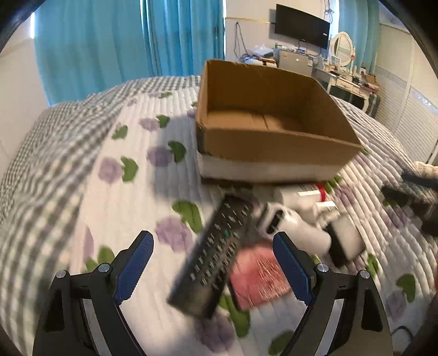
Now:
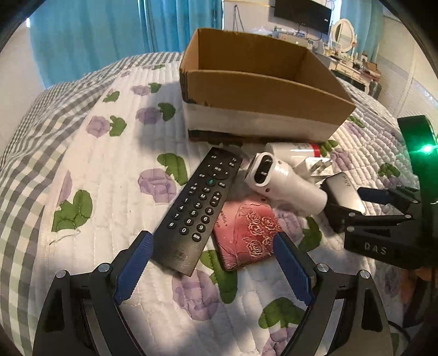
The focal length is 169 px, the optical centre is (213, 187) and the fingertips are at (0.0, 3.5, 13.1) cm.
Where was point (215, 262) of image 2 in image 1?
[230, 305]
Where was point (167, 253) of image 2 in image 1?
[189, 301]
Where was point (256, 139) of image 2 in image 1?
[266, 183]
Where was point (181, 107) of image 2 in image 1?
[193, 149]
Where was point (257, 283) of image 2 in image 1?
[267, 319]
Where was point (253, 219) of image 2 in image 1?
[263, 265]
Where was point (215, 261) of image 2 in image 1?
[231, 304]
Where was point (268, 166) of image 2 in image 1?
[279, 220]
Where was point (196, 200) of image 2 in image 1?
[213, 251]
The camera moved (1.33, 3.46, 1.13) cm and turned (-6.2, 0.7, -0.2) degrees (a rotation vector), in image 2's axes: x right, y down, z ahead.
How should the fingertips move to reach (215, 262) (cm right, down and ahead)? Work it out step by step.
Same point in image 1: (230, 305)
Lens distortion: too large to triangulate
Depth by eye ≈ 13.5 cm
Right of the camera ≈ 0.2 cm
Down from the camera ≈ 6.5 cm
Offset = (right, down, depth) − fingertips = (0.2, 6.5, 13.5) − (0.0, 3.5, 13.1) = (0.2, 3.0, 0.4) cm
Would the fingertips close on that exact spot? no
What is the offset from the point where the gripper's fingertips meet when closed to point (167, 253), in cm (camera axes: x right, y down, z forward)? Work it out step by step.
Same point in image 1: (189, 301)
Lens distortion: too large to triangulate
Depth by eye ≈ 11.7 cm
Right of the camera ≈ -3.4 cm
Down from the camera ≈ 5.0 cm
Offset = (right, down, depth) − fingertips = (-3.4, 5.0, 11.7) − (0.0, 3.5, 13.1) = (-3.4, 1.5, -1.4) cm
Would the fingertips close on that exact spot? maybe
